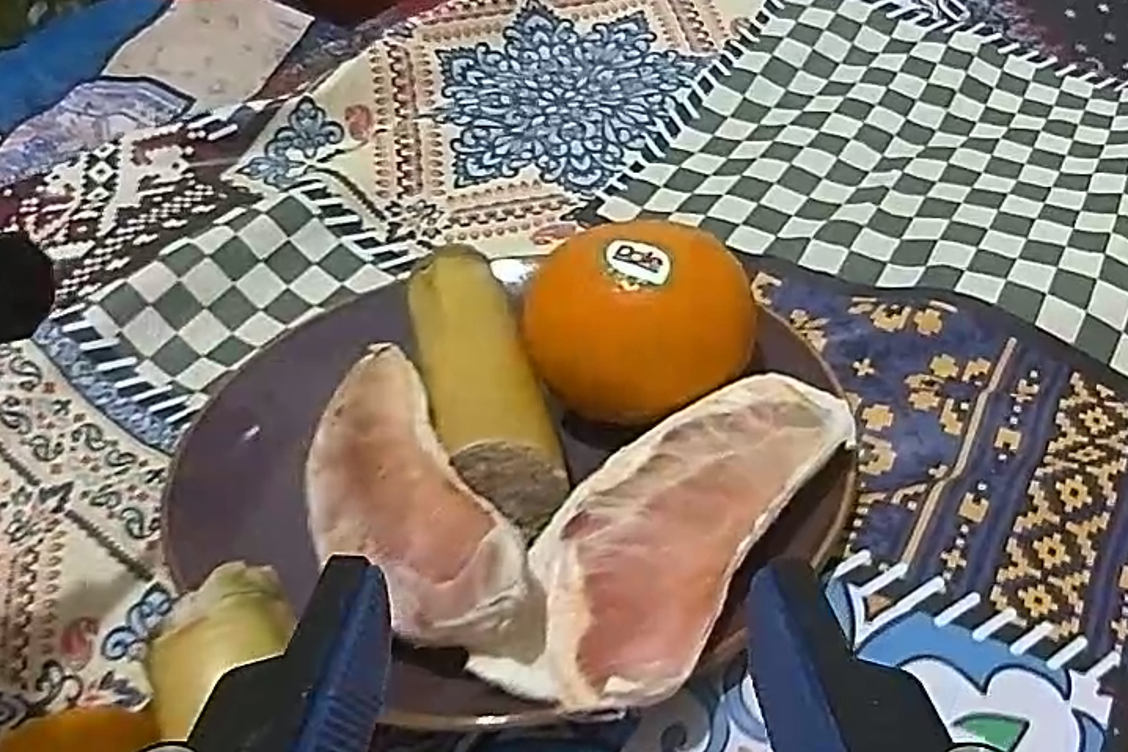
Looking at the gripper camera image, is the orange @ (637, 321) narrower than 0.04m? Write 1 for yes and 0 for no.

0

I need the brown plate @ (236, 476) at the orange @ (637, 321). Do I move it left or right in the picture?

right

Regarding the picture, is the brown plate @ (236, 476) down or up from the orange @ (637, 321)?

down

